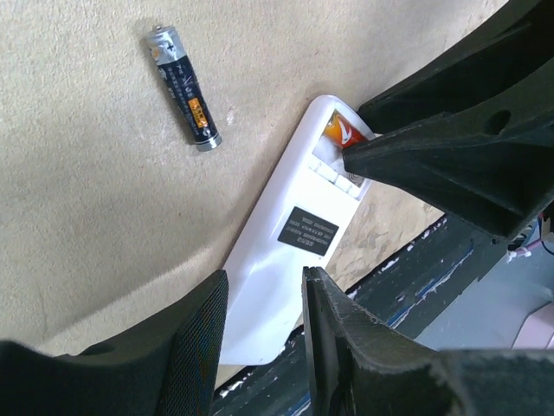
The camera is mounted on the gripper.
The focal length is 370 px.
The TCP must translate sideways to align with the thin dark grey-black cylindrical battery at (163,38), by 3 centimetres to the left.
The TCP must translate sideways to align with the orange battery at (341,132), by 3 centimetres to the right.
Projected onto the approach axis, the distance from the fingertips to the orange battery at (341,132) comes to 6 centimetres.
